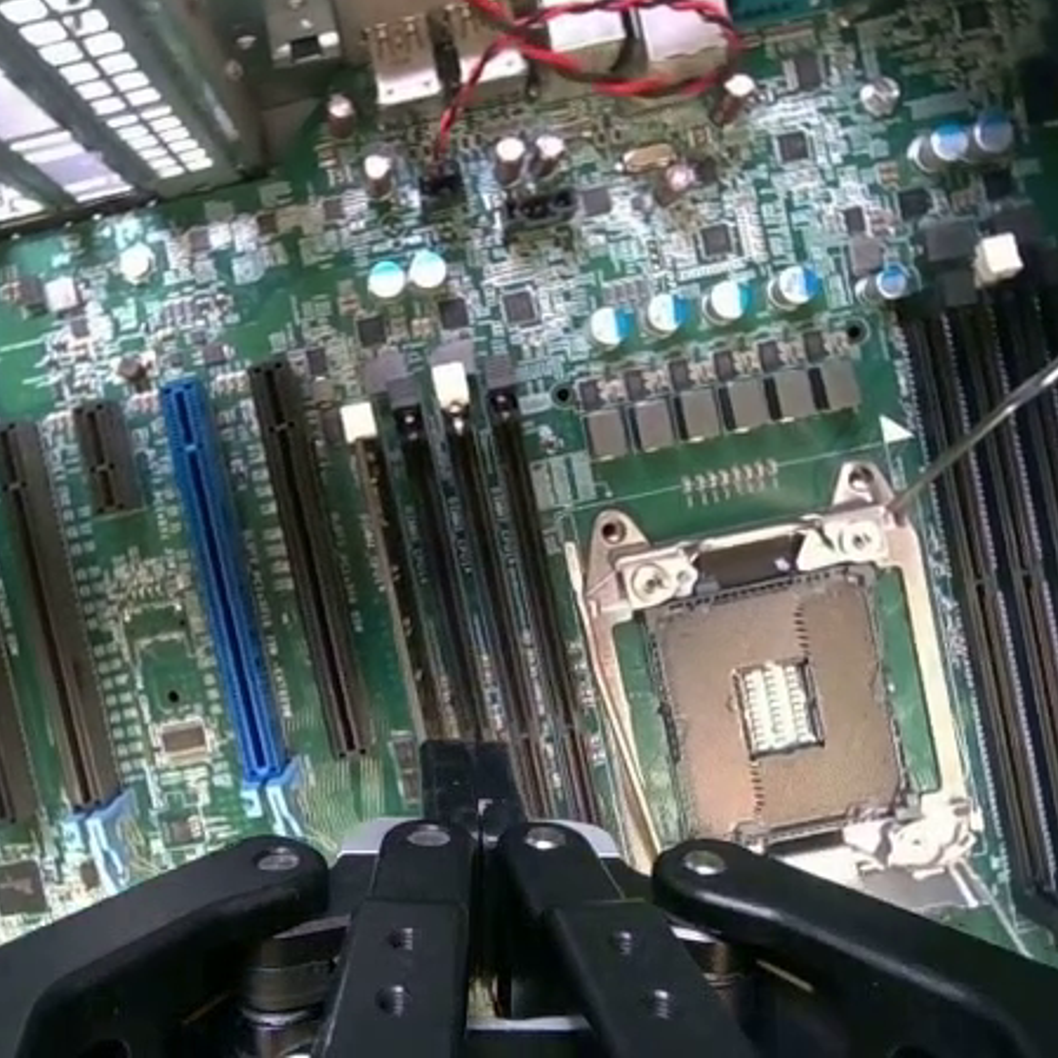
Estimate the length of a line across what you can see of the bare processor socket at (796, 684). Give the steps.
Physical span ~ 6.8 cm
Opposite edges: (650, 712), (944, 656)
Span in the image = sqrt((944 - 650)**2 + (712 - 656)**2) = 299 px
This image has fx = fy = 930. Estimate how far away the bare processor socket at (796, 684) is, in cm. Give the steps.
Distance from the camera = focal length * physical span / span in the image = 930 * 6.8 / 299 = 21.2 cm
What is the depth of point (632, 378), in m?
0.209
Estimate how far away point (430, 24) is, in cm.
19.5
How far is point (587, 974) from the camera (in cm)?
8.0
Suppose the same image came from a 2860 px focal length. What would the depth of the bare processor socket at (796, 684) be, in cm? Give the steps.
Distance from the camera = focal length * physical span / span in the image = 2860 * 6.8 / 299 = 65.0 cm
